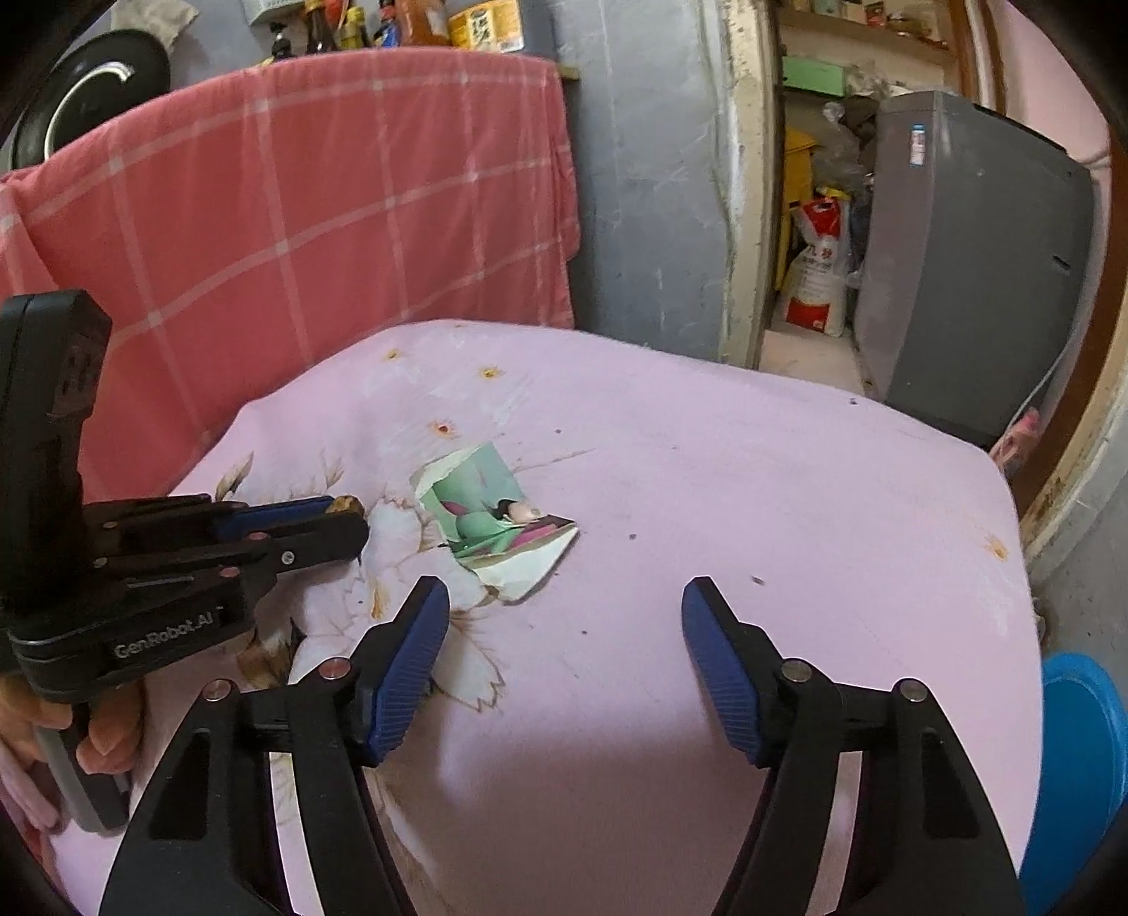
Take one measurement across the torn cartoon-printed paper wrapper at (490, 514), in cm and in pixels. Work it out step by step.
True size ≈ 3.6 cm
Edge pixels: (454, 553), (518, 485)
Size in the image = √((518 − 454)² + (553 − 485)²) = 93 px
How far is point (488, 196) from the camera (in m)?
0.369
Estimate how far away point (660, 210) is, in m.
0.508
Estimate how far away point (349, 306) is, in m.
0.300
